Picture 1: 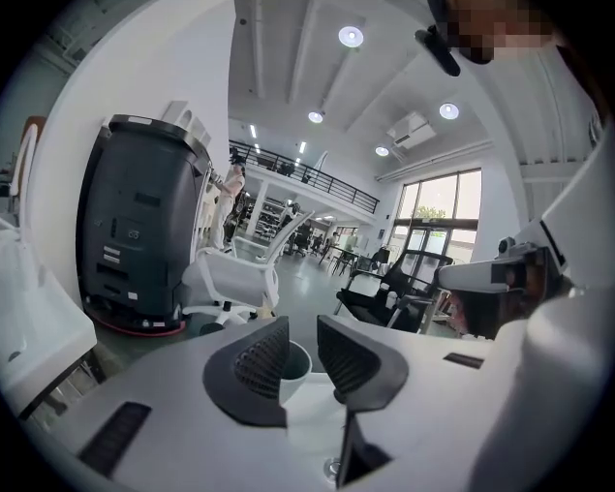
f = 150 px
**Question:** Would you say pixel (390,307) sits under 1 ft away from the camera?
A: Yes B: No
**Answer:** B

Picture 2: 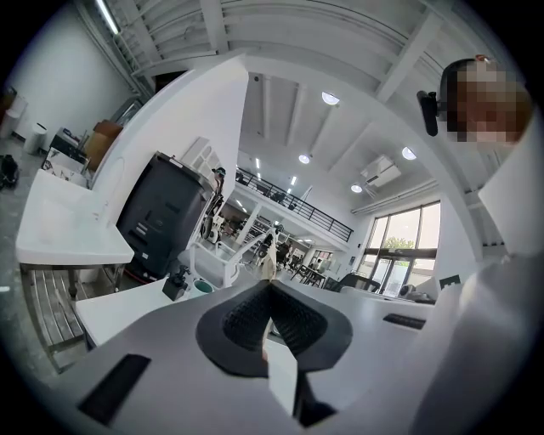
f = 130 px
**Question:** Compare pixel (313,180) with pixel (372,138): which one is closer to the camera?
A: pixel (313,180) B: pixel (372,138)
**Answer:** B

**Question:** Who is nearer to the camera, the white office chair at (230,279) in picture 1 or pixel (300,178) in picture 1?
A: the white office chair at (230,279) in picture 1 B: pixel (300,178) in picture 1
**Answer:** A

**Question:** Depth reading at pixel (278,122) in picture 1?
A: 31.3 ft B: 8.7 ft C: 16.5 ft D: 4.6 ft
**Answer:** C

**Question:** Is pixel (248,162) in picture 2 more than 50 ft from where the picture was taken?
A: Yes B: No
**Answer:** B

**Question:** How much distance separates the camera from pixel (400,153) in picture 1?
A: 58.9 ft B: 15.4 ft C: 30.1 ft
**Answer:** B

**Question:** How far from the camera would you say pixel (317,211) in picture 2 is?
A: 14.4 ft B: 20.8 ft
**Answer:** B

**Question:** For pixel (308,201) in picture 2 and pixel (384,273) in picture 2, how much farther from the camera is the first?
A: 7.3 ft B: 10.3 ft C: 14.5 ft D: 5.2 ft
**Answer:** B

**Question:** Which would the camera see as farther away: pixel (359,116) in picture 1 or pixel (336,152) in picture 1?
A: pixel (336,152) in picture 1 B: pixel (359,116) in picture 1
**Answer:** A

